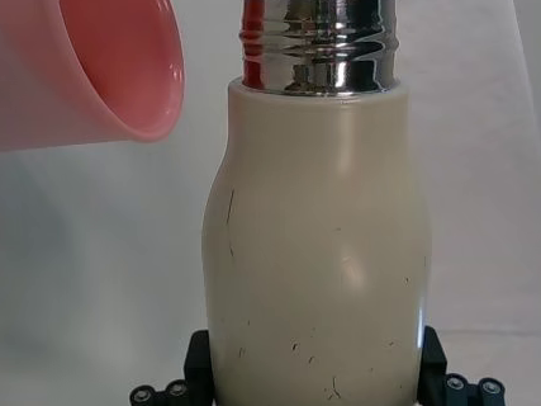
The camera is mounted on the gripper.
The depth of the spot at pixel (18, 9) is one hundred fourteen millimetres.
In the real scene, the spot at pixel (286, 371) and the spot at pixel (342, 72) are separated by seventy-eight millimetres, point to point.
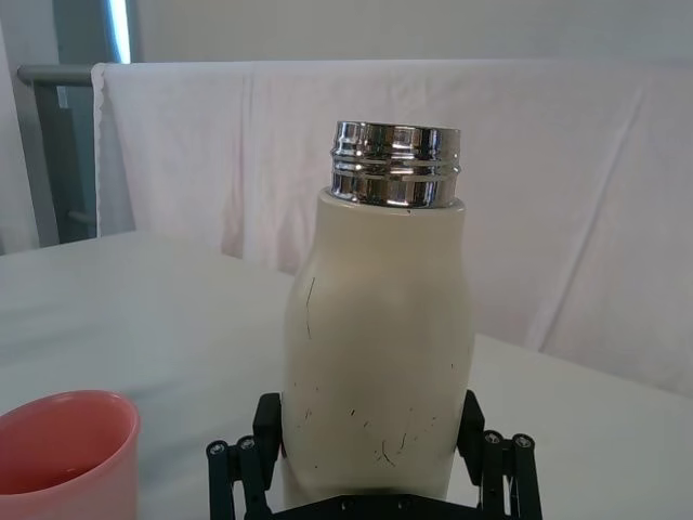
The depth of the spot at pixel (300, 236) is six hundred ninety-two millimetres.
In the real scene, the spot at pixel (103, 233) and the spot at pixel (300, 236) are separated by five hundred thirty-three millimetres, point to point.
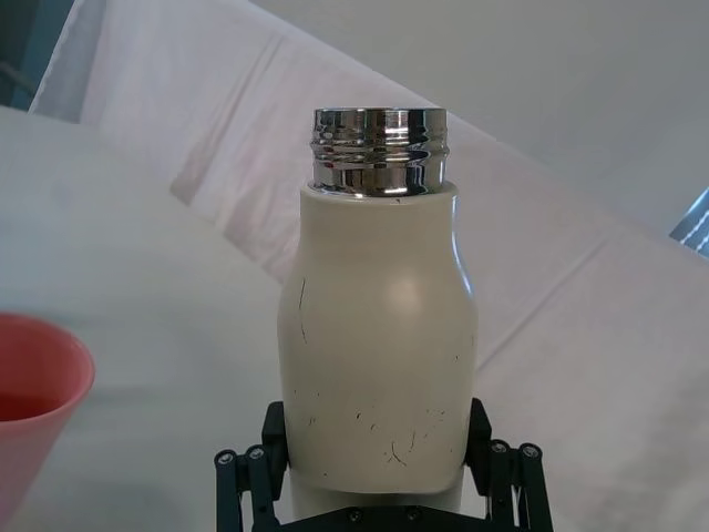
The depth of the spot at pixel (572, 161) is seven hundred five millimetres.
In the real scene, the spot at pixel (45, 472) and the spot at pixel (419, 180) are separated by two hundred fifty-two millimetres, point to point.
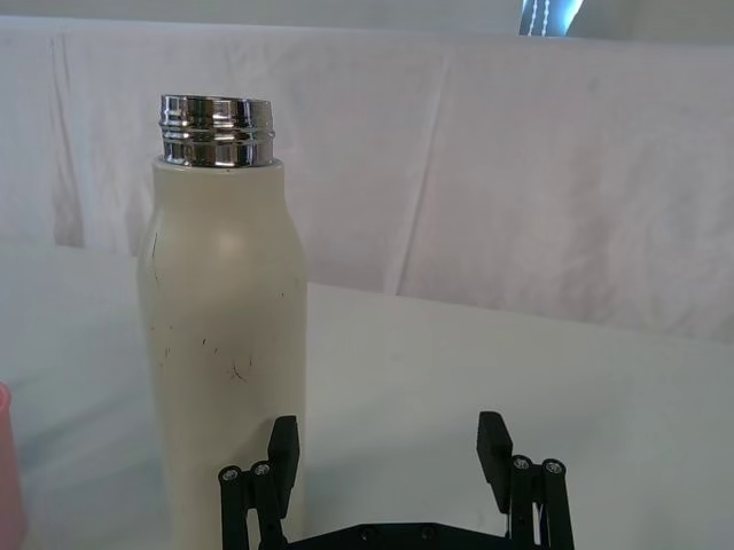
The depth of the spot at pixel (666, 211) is five hundred twenty-four millimetres.
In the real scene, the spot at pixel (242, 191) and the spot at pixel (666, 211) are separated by five hundred thirty-nine millimetres, point to point.
